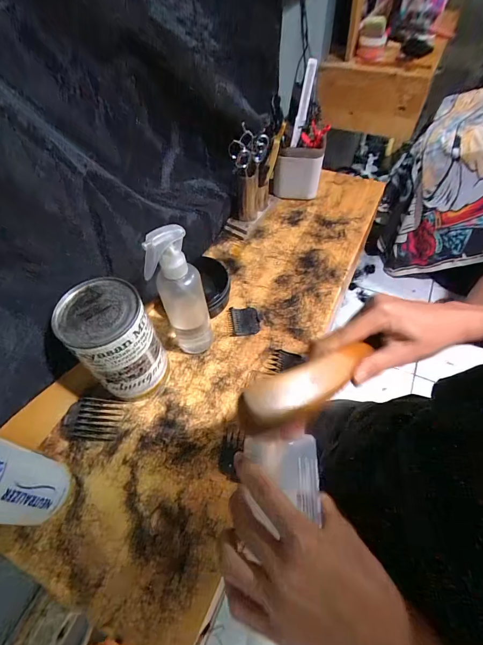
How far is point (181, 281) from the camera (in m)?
0.37
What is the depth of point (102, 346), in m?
0.34
